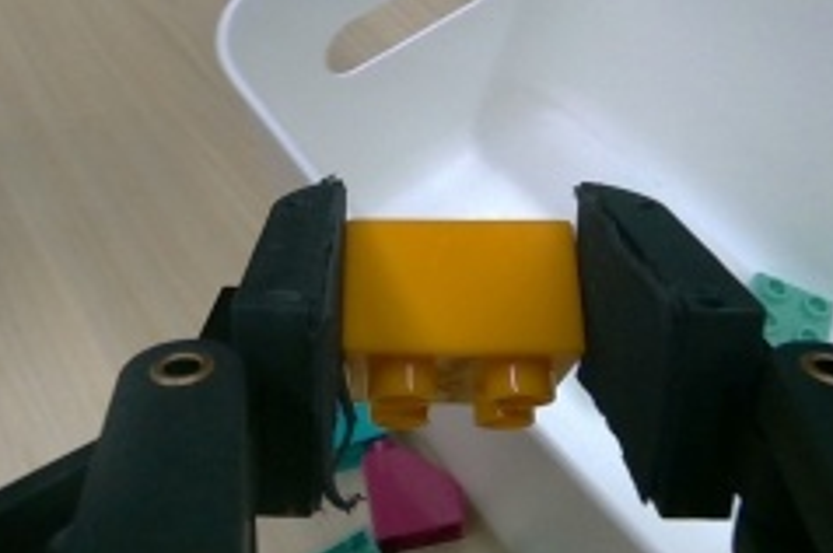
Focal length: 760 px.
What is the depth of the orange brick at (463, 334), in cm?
9.8
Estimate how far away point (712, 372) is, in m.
0.07
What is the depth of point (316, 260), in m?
0.08
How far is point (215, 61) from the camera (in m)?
0.42
